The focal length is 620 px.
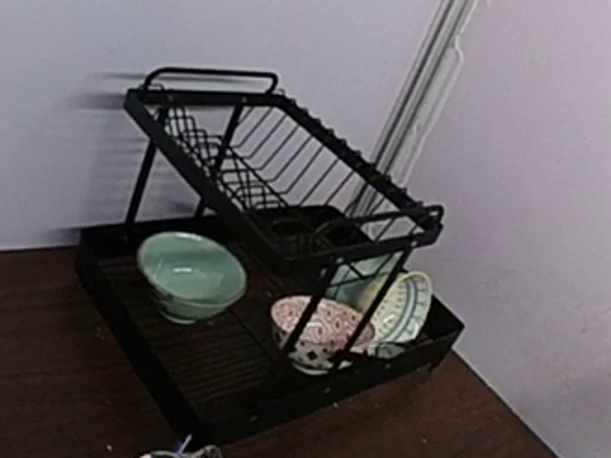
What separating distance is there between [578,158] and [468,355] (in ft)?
1.110

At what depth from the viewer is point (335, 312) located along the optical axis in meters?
0.723

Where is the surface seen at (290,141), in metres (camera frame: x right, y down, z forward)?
(-0.020, -0.117, 0.835)

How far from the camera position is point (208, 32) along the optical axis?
0.676 meters

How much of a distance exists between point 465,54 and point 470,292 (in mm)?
356

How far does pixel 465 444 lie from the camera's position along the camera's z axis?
709mm

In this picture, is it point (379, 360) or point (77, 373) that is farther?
point (379, 360)

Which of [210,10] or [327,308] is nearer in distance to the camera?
[210,10]

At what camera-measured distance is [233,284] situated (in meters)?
0.659

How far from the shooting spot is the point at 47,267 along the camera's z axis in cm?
68.2

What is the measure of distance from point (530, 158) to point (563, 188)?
6.7cm

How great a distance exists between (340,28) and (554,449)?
658 millimetres

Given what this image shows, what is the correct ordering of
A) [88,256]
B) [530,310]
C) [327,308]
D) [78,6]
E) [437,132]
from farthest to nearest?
1. [437,132]
2. [530,310]
3. [327,308]
4. [88,256]
5. [78,6]

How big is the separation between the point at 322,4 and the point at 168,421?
519mm

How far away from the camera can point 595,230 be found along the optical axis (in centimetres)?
76.0

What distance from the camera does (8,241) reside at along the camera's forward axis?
68.0 cm

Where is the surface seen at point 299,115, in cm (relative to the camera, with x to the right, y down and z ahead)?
(-0.6, -12.6, 68.6)

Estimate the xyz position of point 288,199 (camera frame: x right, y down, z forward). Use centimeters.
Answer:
(-2.5, -4.4, 91.5)

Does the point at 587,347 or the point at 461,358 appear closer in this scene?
the point at 587,347

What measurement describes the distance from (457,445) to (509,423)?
0.361 feet

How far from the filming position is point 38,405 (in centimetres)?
52.9

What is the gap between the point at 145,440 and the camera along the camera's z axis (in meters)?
0.549

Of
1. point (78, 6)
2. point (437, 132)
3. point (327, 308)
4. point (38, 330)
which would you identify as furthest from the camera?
point (437, 132)
